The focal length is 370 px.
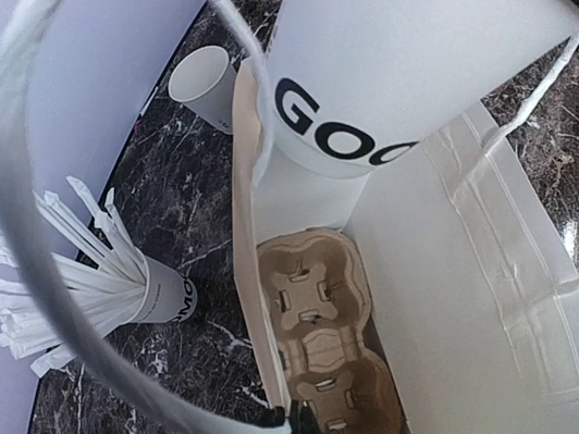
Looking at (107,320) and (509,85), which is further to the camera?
(509,85)

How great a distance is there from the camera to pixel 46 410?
496mm

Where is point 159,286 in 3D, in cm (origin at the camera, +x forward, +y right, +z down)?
(37.6, -13.8, 7.4)

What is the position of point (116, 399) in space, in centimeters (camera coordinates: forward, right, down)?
(45.1, -24.6, 26.1)

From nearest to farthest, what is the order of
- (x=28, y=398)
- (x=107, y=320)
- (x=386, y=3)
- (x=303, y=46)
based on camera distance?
(x=386, y=3) < (x=303, y=46) < (x=107, y=320) < (x=28, y=398)

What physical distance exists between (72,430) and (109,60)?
0.627 metres

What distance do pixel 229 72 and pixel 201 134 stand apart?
0.467 feet

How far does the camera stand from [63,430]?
46.9cm

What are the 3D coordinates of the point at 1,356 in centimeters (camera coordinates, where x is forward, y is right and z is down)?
(47.5, -49.2, 23.7)

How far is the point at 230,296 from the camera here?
44.0cm

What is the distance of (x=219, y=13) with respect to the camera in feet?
2.105

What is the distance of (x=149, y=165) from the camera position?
0.564m

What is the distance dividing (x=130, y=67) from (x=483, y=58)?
66.7cm

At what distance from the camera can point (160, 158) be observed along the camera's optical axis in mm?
561

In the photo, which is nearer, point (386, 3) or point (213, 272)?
point (386, 3)

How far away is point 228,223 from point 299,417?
403 mm

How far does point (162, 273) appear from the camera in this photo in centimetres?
39.1

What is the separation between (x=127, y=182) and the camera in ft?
1.882

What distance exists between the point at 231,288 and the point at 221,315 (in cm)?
3.6

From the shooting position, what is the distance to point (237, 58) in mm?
575

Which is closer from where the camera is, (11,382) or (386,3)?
(386,3)

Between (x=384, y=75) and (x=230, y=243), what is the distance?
1.289ft

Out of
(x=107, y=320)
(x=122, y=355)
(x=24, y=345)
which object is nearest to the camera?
(x=24, y=345)
